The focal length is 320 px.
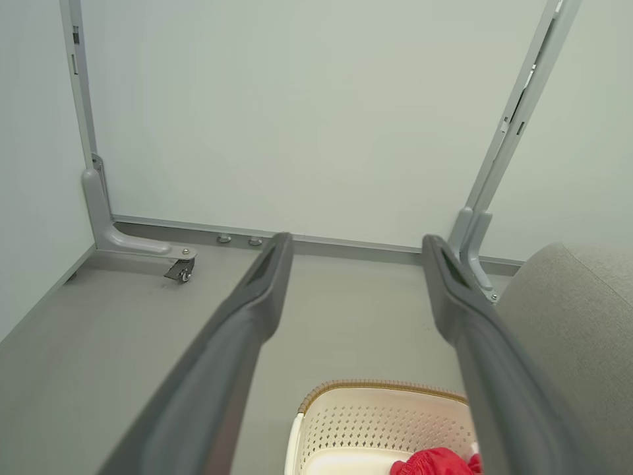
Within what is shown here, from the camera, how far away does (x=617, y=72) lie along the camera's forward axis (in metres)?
0.701

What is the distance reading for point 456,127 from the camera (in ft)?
2.552

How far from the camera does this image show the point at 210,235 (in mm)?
960

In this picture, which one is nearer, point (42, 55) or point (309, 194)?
point (42, 55)

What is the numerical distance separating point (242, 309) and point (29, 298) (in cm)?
68.2

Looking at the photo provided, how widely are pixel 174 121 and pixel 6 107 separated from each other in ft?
1.045

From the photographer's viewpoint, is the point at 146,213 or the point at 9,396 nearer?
the point at 9,396

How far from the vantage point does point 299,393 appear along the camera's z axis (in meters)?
0.617

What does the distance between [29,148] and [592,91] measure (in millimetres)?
1189

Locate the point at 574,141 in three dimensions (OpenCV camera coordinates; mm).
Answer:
(701, -261, 794)

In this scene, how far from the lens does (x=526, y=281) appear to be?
0.621 m

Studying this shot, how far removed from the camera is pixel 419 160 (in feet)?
2.693

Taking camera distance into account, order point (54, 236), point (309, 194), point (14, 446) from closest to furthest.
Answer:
point (14, 446) < point (54, 236) < point (309, 194)

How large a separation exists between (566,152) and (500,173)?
189 millimetres

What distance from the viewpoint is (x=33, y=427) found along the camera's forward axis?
0.515 meters

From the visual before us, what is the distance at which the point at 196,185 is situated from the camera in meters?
0.834

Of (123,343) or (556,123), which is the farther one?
(556,123)

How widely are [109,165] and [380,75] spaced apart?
2.198ft

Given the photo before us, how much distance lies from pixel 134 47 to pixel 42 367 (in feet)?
2.066

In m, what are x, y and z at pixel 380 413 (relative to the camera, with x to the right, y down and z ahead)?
(0.101, 0.277, 0.503)

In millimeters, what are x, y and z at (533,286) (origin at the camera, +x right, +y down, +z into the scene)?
(427, 98, 598)

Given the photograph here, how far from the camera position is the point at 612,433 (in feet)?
1.310

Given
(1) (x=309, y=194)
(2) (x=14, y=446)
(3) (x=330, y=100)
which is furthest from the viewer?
(1) (x=309, y=194)
